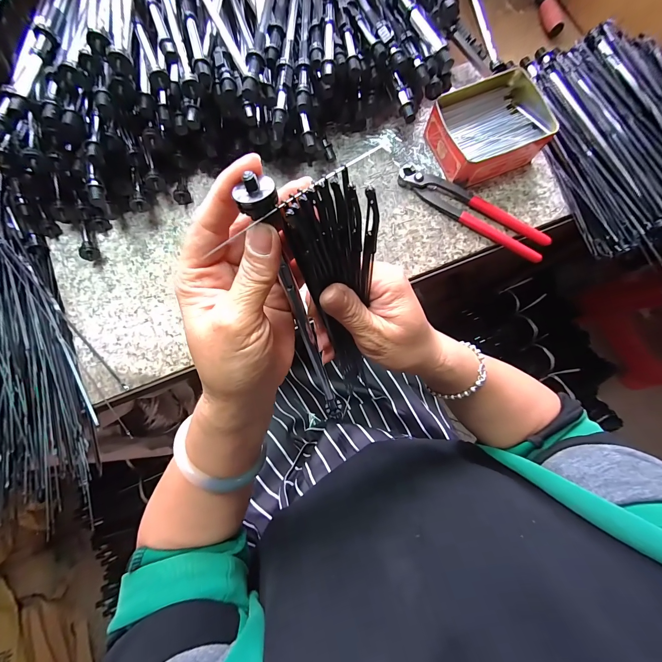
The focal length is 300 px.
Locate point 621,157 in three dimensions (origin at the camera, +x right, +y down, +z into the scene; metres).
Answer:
(0.338, -0.202, 0.351)

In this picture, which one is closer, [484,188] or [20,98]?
[20,98]

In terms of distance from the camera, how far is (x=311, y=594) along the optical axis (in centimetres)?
19.0

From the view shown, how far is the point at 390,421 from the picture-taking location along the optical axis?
18.36 inches

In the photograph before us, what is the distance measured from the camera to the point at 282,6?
0.34 metres

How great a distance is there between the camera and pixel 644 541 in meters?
0.18

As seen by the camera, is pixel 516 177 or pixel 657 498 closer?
pixel 657 498

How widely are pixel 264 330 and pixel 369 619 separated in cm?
18.0

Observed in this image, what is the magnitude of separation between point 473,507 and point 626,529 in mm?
87

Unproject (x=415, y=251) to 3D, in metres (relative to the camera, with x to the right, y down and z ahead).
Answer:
(0.104, -0.098, 0.373)

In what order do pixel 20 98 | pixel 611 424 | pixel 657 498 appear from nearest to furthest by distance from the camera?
pixel 657 498 < pixel 20 98 < pixel 611 424

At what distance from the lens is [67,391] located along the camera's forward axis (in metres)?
0.35

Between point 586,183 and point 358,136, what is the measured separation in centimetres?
28.9

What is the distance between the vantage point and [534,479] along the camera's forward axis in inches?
9.78

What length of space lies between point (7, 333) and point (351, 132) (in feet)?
1.57

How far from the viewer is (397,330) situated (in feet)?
0.65

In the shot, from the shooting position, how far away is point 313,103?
32.5cm

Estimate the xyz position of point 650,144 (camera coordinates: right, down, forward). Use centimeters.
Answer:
(36.2, -21.1, 34.2)

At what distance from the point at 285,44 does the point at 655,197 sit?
437 mm

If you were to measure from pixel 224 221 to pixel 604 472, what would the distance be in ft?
1.04

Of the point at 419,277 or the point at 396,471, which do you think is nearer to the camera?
the point at 396,471

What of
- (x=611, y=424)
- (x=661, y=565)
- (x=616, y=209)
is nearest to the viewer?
(x=661, y=565)

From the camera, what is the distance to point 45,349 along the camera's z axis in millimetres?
351
